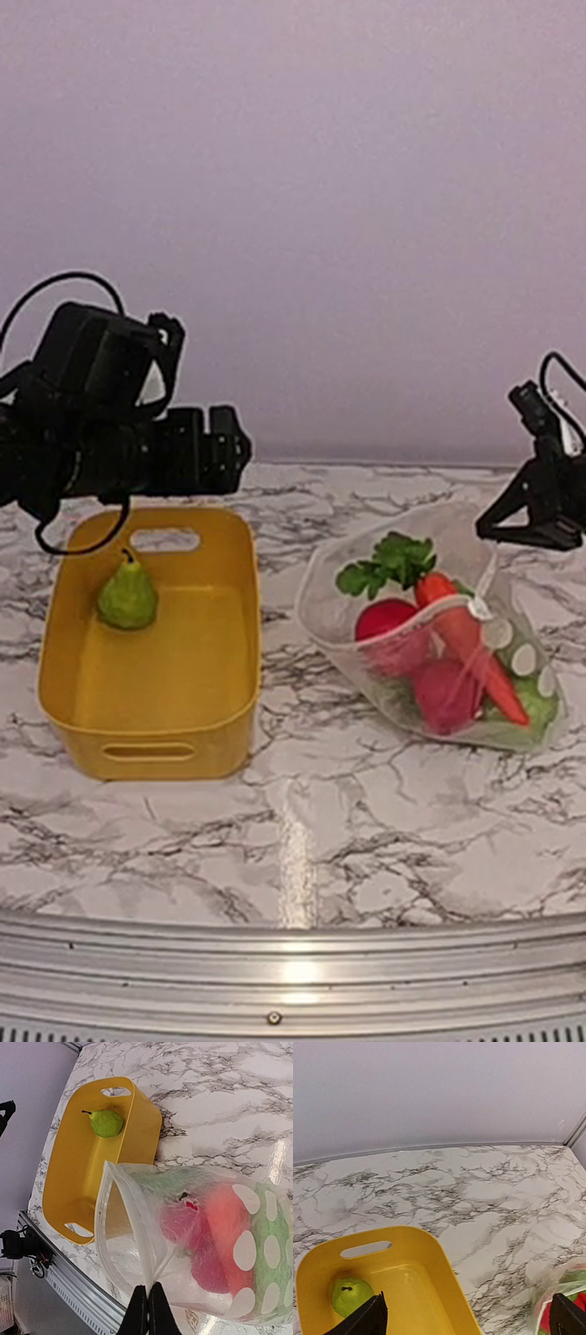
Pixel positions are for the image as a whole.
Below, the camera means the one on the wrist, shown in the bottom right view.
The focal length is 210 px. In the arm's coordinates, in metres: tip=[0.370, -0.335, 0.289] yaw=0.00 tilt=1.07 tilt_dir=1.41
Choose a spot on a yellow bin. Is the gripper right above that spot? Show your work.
Yellow bin: pixel (443, 1256)
Spot straight below the gripper: (424, 1322)
Offset right in the image ≈ 0.013 m
Offset up in the image ≈ 0.086 m
Image right, in the arm's axes = (cos(yaw), sin(yaw)) = (cos(0.00), sin(0.00)) = (1.000, 0.000)
Image up, in the arm's axes = (-sin(yaw), cos(yaw)) = (0.000, 1.000)
Move = offset right · image right + offset up · image up = 0.013 · (1.000, 0.000) + 0.086 · (0.000, 1.000) = (0.013, 0.086) m
Target = tip + move = (0.370, -0.335) + (0.013, 0.086) = (0.383, -0.249) m
Distance to move = √(0.013² + 0.086²) = 0.087 m
Lined up (within 0.02 m)? 0.087 ≥ 0.02, so no
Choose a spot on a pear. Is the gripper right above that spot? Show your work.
Pear: pixel (350, 1294)
Spot straight below the gripper: (424, 1322)
Offset right in the image ≈ -0.108 m
Offset up in the image ≈ 0.022 m
Image right, in the arm's axes = (cos(yaw), sin(yaw)) = (cos(0.00), sin(0.00)) = (1.000, 0.000)
Image up, in the arm's axes = (-sin(yaw), cos(yaw)) = (0.000, 1.000)
Move = offset right · image right + offset up · image up = -0.108 · (1.000, 0.000) + 0.022 · (0.000, 1.000) = (-0.108, 0.022) m
Target = tip + move = (0.370, -0.335) + (-0.108, 0.022) = (0.262, -0.313) m
Distance to move = √((-0.108)² + 0.022²) = 0.110 m
Lined up (within 0.02 m)? 0.110 ≥ 0.02, so no
